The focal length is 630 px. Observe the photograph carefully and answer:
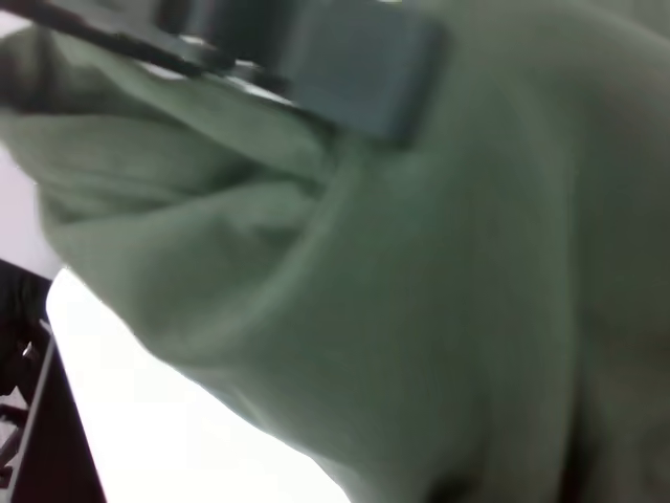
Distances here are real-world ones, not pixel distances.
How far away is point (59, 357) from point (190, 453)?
0.799 ft

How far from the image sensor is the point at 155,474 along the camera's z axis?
37.9 cm

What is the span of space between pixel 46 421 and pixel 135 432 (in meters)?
0.177

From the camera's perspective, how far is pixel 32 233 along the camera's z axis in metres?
0.601

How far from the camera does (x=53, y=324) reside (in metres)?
0.551

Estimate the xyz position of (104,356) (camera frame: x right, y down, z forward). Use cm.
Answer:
(-17.7, 7.6, 47.7)

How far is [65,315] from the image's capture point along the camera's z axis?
1.796 ft

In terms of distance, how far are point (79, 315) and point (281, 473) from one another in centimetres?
29.2

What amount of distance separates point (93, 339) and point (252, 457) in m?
0.225

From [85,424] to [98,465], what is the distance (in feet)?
0.141

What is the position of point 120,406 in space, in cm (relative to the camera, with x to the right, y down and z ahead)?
(-15.0, 10.3, 43.4)

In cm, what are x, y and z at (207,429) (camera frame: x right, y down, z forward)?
(-7.7, 10.1, 36.7)

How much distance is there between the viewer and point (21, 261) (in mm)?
604

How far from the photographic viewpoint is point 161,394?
1.348 feet

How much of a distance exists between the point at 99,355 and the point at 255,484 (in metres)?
0.214

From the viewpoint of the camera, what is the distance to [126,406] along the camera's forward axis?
43.0cm

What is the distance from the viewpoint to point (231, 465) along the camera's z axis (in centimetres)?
34.1

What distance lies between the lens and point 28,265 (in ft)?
1.991
